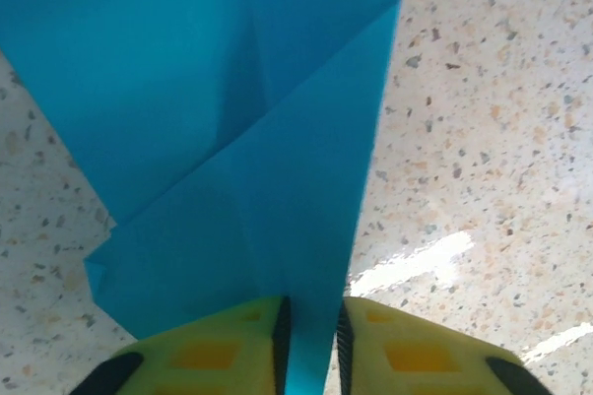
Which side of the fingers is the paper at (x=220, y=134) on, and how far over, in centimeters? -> Left 2.4 cm.
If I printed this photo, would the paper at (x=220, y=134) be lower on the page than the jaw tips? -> No.
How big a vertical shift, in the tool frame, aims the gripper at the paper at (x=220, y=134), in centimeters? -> Up 3.7 cm.
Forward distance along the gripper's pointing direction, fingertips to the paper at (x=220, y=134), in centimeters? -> 2.4 cm.
